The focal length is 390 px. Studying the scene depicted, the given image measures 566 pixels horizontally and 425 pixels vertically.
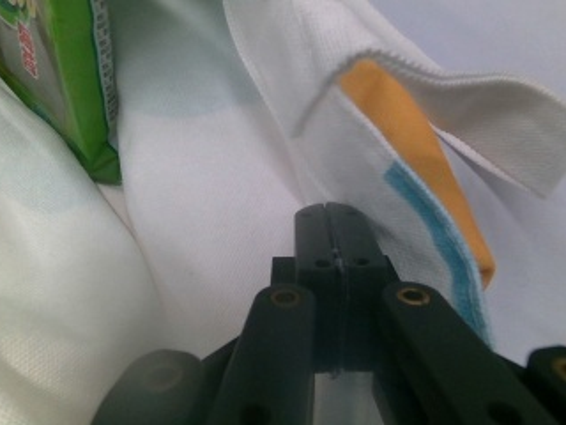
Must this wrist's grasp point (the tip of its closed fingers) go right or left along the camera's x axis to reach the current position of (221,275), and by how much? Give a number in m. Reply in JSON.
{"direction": "left", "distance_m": 0.030}

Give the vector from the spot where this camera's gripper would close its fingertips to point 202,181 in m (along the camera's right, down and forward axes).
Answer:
(-0.040, -0.018, 0.027)

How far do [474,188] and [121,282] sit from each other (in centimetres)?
13.8

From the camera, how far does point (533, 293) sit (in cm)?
14.0

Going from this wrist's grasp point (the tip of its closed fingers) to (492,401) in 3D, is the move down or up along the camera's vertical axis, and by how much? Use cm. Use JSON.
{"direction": "down", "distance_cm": 1.7}

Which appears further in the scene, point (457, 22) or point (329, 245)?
point (457, 22)

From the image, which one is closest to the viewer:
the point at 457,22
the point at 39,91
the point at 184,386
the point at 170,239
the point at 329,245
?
the point at 184,386

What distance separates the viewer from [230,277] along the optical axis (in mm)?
120

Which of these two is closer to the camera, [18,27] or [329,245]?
[329,245]

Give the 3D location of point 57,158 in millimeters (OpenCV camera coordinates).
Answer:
(-85, -20, 146)

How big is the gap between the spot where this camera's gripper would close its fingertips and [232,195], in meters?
0.039

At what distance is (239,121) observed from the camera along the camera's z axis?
13.9 centimetres

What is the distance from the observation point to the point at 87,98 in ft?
0.458

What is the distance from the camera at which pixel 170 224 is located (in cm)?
13.4

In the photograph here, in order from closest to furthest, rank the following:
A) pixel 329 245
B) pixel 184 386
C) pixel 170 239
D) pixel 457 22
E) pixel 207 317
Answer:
pixel 184 386, pixel 329 245, pixel 207 317, pixel 170 239, pixel 457 22

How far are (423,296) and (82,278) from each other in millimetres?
108

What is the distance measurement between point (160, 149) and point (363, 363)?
10.3cm

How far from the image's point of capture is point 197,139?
14.3 cm

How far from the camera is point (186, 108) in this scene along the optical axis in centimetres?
14.4

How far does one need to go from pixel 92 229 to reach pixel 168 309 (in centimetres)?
4.0

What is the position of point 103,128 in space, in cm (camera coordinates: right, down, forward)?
(-7.0, -3.3, 15.2)

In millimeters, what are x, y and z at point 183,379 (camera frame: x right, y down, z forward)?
(-14, 24, 55)

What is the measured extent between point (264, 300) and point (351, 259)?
21mm

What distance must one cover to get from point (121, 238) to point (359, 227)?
0.086 m

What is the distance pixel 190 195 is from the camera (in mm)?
137

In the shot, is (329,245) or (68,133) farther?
(68,133)

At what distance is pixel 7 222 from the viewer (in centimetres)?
13.7
